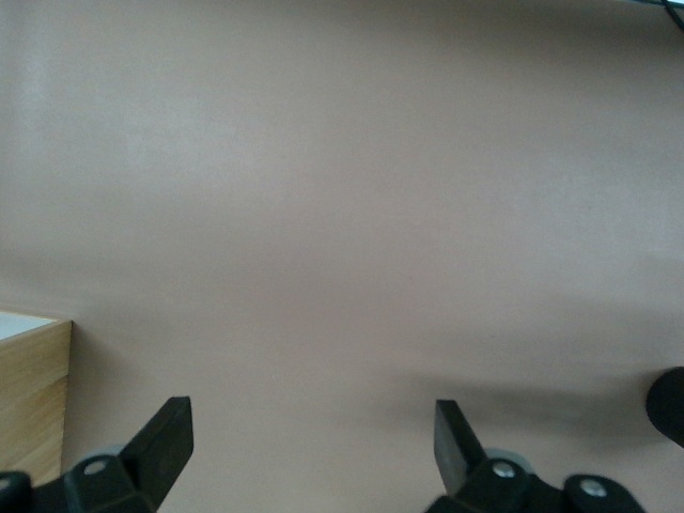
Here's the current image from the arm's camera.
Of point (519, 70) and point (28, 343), point (519, 70) is lower.
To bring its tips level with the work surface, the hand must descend 35.8 centimeters.
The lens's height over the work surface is 51.4 centimeters.
